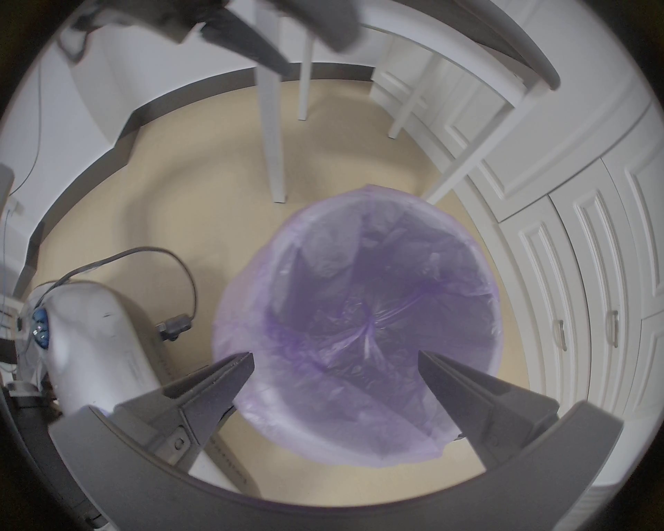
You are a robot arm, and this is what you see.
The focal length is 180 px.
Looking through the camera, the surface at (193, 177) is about 0.381m away.
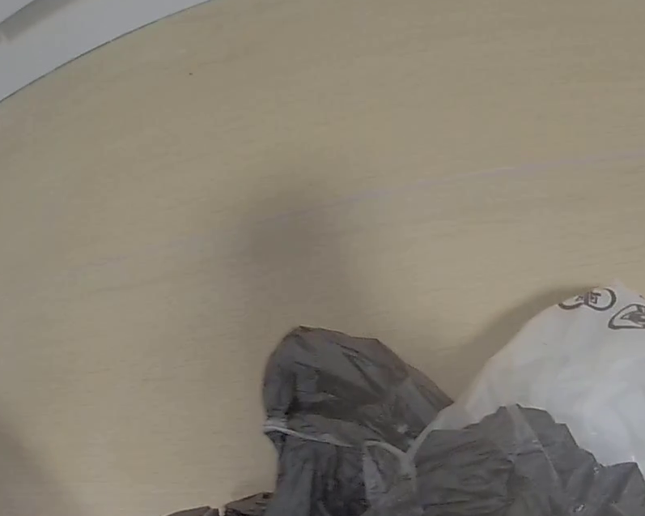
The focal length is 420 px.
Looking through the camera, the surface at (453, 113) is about 0.243m away.
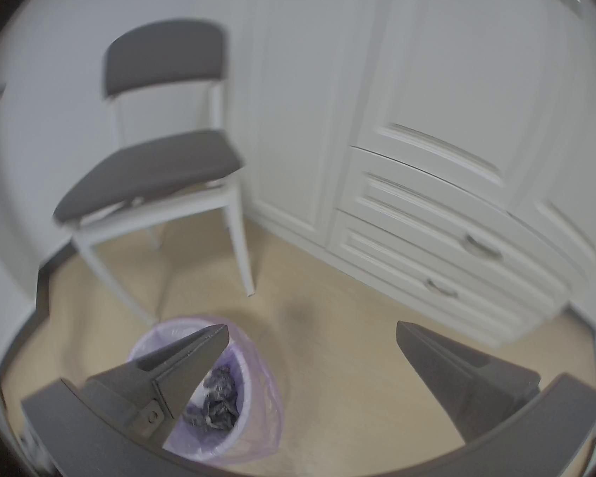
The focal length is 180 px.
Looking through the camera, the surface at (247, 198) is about 0.778m away.
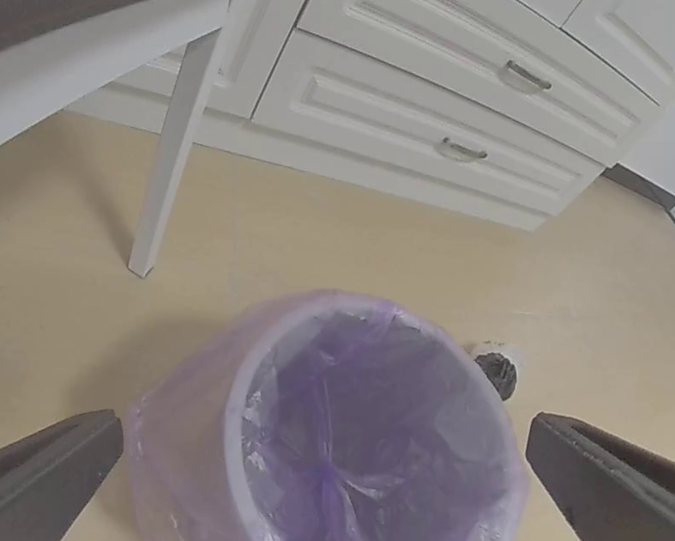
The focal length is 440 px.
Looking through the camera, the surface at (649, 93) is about 0.757m away.
